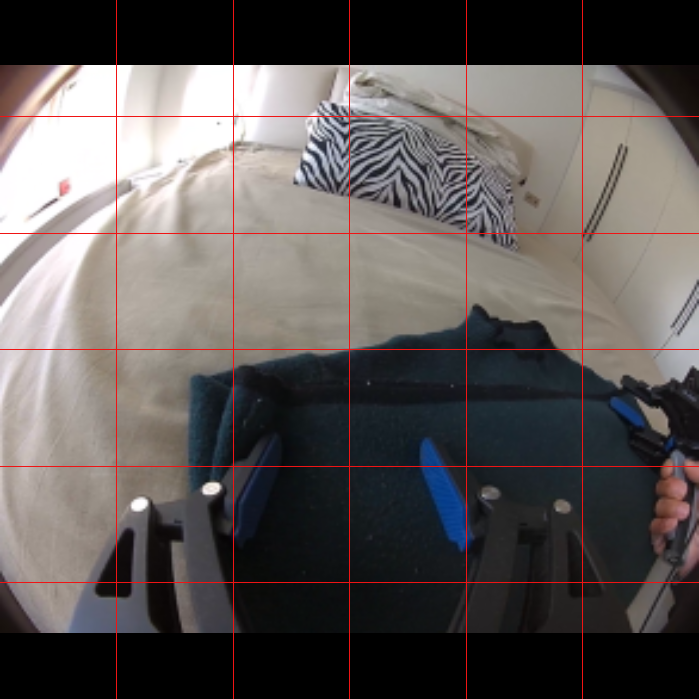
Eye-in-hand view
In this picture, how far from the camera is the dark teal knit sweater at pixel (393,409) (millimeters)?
129
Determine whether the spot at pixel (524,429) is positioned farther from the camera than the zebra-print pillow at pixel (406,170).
no
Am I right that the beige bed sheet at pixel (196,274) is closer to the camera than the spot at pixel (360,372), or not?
no
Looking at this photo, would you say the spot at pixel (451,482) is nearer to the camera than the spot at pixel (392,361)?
yes
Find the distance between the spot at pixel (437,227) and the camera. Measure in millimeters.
443
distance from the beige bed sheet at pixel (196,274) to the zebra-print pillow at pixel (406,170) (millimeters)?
525
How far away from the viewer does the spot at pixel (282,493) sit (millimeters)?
95
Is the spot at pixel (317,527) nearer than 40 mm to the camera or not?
no
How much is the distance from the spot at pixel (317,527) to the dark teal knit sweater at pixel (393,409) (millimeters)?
66
